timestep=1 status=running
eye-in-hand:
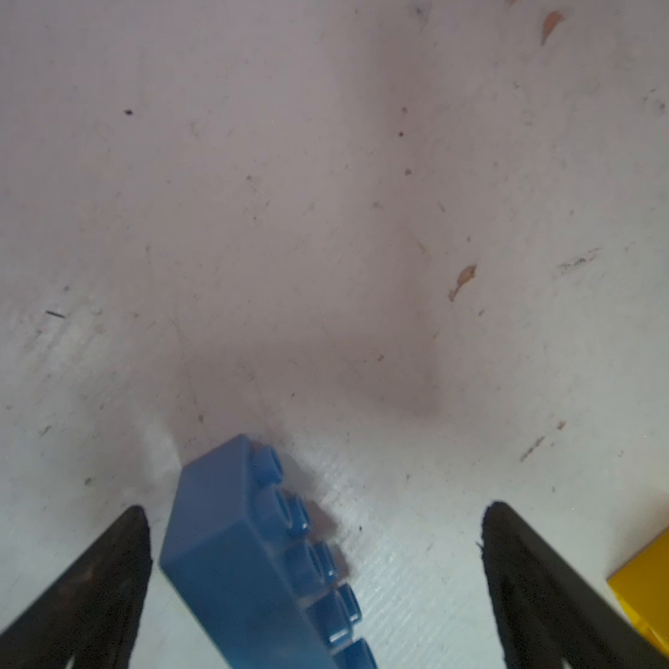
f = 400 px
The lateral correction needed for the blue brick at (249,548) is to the left.
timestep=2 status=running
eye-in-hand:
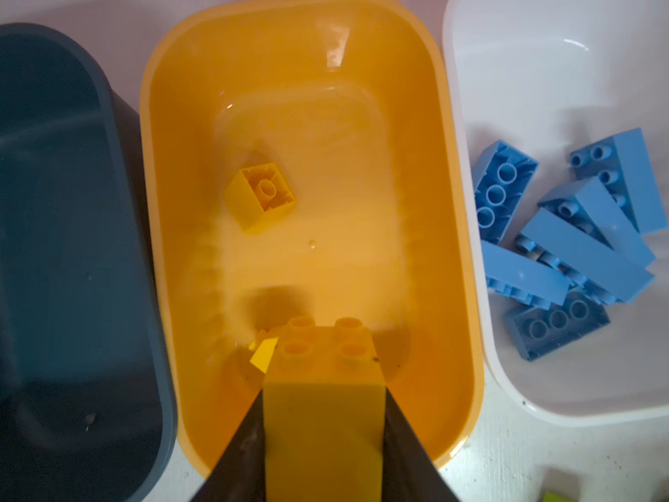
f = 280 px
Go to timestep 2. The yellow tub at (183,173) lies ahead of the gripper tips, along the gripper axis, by 114mm.
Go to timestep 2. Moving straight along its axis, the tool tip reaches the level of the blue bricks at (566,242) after 92mm.
